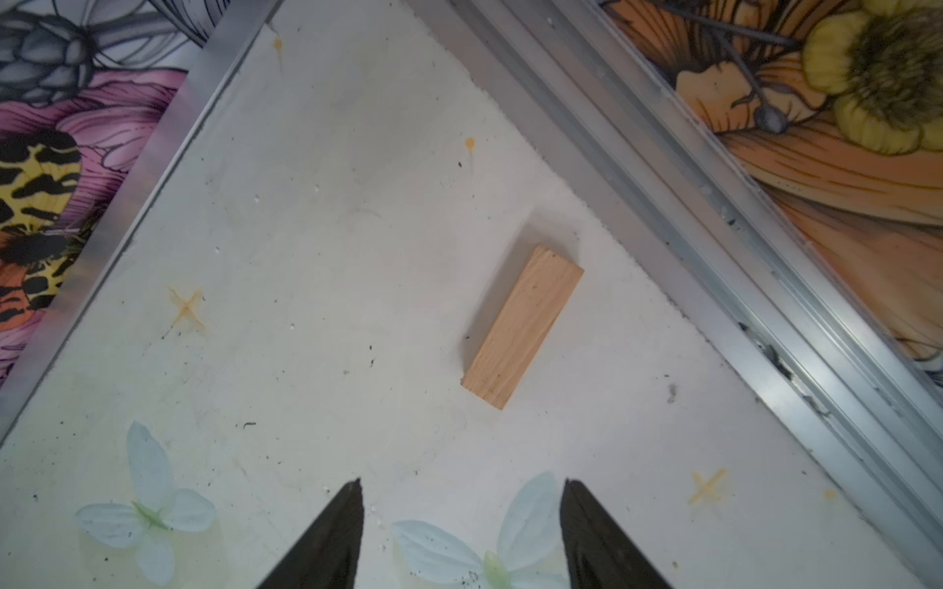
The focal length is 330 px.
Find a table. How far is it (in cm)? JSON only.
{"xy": [306, 255], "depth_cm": 18.6}
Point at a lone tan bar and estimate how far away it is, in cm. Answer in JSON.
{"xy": [523, 327], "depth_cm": 16.0}
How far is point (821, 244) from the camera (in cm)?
18.0
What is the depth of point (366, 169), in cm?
17.4
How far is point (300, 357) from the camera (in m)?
0.20
